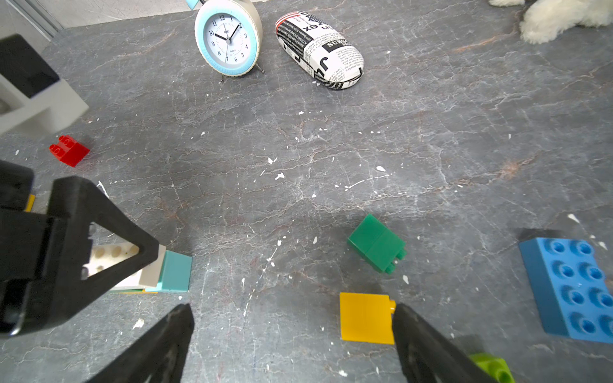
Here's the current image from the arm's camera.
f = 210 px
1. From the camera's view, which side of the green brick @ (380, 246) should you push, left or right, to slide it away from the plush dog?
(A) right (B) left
(A) right
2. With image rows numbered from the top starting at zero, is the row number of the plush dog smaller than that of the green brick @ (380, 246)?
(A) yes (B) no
(A) yes
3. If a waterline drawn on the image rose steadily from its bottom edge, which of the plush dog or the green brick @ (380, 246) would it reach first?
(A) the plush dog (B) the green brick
(B) the green brick
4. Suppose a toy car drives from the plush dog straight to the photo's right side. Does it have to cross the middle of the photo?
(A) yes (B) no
(B) no
